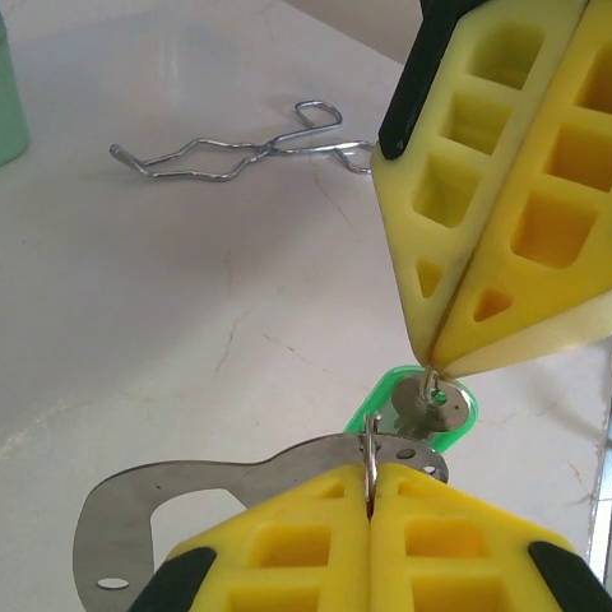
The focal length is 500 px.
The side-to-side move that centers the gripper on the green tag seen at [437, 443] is 1.4 cm to the right.
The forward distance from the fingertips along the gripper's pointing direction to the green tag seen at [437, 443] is 1.5 cm.
